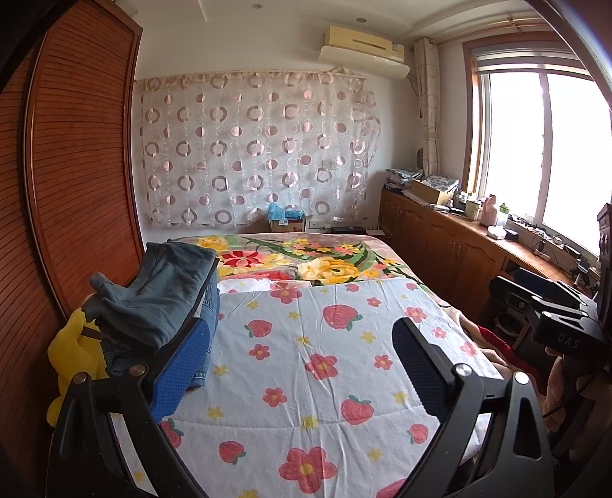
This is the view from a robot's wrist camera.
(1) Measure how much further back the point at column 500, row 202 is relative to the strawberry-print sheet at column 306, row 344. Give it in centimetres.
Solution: 80 cm
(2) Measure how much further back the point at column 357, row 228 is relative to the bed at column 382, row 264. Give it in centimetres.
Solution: 96 cm
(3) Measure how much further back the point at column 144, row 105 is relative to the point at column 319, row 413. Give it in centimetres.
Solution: 111 cm
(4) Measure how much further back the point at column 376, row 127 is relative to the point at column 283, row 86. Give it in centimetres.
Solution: 29 cm
